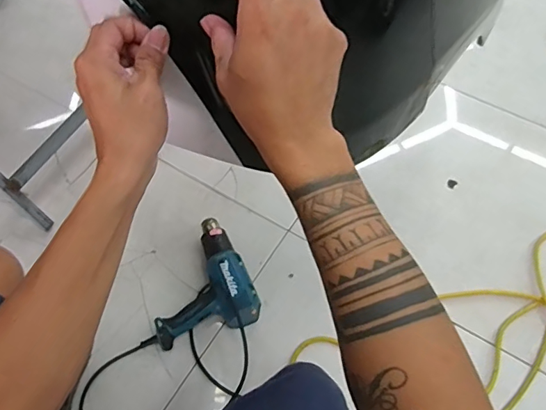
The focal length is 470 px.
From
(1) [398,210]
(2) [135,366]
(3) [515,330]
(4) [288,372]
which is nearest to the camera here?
(4) [288,372]

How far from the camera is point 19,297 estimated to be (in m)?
0.31

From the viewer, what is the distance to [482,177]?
1132mm

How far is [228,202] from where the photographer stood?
41.53 inches

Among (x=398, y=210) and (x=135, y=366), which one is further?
(x=398, y=210)

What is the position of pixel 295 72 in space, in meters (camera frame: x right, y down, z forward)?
(0.013, -0.080, 0.297)

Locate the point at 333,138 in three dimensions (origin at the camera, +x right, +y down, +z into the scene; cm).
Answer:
(3.8, -4.2, 30.9)

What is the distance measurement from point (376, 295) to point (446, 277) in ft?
2.54

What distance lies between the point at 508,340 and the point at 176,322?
645mm

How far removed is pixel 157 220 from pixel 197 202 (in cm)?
9.7

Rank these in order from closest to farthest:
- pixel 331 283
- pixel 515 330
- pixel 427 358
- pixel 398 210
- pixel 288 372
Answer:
1. pixel 427 358
2. pixel 331 283
3. pixel 288 372
4. pixel 515 330
5. pixel 398 210

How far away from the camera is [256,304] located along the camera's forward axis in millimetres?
864

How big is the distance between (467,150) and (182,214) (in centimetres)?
68.1

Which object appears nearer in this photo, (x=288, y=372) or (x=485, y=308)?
(x=288, y=372)

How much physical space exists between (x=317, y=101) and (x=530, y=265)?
2.924 feet

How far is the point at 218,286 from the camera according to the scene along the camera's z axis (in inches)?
34.65

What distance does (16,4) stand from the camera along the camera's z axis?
1.38m

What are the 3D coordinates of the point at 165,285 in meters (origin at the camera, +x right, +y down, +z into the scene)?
(-0.223, 0.167, 0.948)

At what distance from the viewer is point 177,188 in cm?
104.3

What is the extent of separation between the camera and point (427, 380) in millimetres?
242

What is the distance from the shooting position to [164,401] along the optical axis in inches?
32.37

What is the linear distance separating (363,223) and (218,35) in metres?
0.17

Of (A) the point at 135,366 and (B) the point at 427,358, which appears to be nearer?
(B) the point at 427,358
